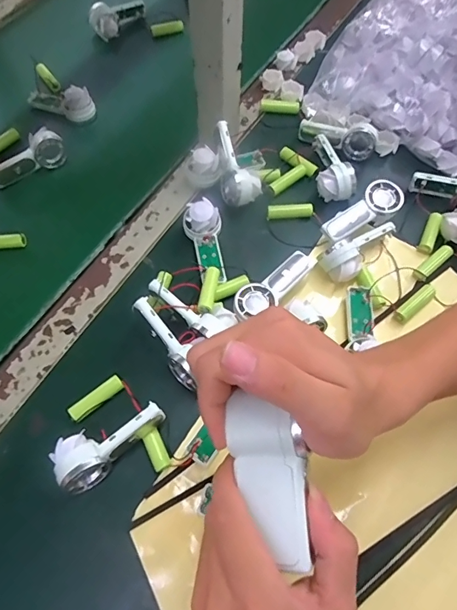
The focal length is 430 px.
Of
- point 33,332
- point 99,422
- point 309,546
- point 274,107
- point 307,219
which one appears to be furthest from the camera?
point 274,107

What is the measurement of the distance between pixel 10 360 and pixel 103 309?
0.098 metres

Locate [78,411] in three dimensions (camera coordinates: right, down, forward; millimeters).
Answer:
(-129, 92, 372)

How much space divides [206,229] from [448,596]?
37.9 cm

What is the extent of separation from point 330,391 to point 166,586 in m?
0.232

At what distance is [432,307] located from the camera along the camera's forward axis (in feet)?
1.423

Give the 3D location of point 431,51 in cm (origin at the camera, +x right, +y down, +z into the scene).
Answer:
(23.9, -29.8, 50.9)

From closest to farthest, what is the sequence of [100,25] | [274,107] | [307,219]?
[307,219], [274,107], [100,25]

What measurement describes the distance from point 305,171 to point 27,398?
37.7 cm

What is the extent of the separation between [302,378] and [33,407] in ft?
0.924

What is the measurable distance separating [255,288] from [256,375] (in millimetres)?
213

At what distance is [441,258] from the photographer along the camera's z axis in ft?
1.489

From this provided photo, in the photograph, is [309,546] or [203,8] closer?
[309,546]

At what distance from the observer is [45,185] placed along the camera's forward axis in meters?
0.587

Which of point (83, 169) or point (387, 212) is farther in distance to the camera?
point (83, 169)

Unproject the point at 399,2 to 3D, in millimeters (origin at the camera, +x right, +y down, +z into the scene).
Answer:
(212, -375, 536)

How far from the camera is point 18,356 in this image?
0.409 m

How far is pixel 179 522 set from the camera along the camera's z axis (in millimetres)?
354

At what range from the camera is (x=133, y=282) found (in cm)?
44.6

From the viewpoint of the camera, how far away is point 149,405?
352 mm

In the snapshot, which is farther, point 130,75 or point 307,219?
point 130,75

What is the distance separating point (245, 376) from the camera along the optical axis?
199 mm

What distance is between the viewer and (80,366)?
0.409 meters
